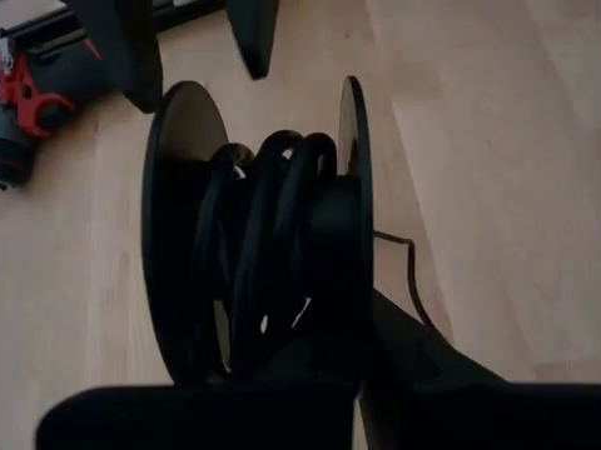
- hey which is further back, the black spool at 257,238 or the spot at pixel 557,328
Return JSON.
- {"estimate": "spot at pixel 557,328"}
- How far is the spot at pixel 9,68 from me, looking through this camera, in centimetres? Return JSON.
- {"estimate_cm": 43.1}
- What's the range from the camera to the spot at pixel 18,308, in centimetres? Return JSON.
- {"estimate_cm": 39.5}
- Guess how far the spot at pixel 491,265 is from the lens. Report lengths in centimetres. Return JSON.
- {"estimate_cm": 28.1}
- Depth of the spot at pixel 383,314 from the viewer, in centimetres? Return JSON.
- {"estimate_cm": 8.2}
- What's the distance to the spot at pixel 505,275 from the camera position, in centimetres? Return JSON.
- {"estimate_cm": 27.6}
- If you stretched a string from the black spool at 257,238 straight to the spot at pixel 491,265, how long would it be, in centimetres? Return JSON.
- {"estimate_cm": 23.3}
